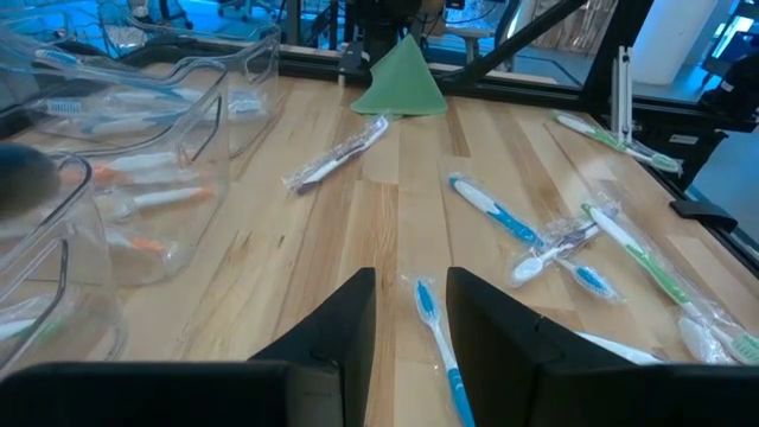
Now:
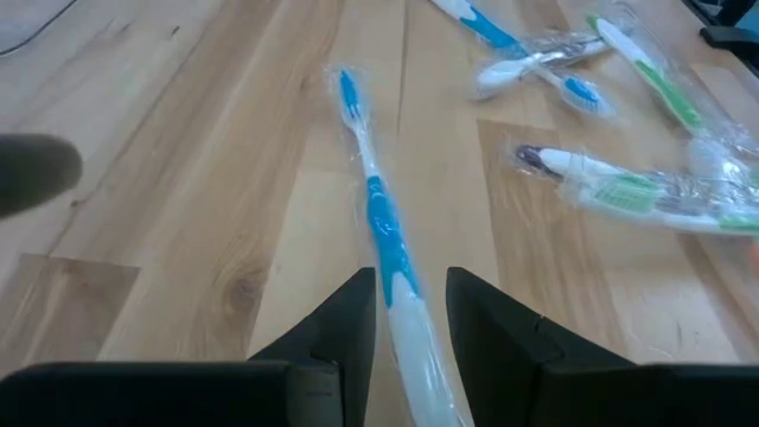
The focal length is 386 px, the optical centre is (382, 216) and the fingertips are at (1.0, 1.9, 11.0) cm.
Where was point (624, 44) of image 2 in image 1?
[614, 230]
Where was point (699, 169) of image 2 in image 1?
[692, 345]
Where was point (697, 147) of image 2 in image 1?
[687, 325]
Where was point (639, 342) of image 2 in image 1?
out of view
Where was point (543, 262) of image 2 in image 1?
out of view
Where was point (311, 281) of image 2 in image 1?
out of view
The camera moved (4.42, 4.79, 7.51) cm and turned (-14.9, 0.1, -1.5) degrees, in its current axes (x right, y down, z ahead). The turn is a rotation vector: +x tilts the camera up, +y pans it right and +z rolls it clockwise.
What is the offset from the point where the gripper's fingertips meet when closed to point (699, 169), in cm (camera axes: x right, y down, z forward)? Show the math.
Same point in image 1: (692, 345)
Lens distortion: small
Corrected for the turn = (692, 345) rotated by (14.9, -0.1, 1.5) degrees = (673, 248)
Shift in y = 248 - 169 = 79 px
Pixels from centre = 248 - 216 = 32 px
Depth = (focal length * move down - pixels from centre * move ahead) / shift = (386 * 4.79 - 32 * 7.51) / 79 = (1848.94 - 240.32) / 79 = 1608.62 / 79 = 20.4 cm
Right of the camera: about 17.0 cm
Down from the camera: about -2.6 cm
Offset = (right, down, depth) - fingertips = (17.0, -2.6, 20.4) - (1.0, 1.9, 11.0) = (16.0, -4.5, 9.4) cm
Would closing now pinch that exact spot? no
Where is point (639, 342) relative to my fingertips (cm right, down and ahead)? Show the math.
Same point in image 1: out of view, so can't triangulate
Depth by eye: about 14.3 cm
Right of the camera: about 9.7 cm
Down from the camera: about 4.7 cm
Offset = (right, down, depth) - fingertips = (9.7, 4.7, 14.3) - (1.0, 1.9, 11.0) = (8.7, 2.8, 3.3) cm
Would closing now pinch that exact spot? no
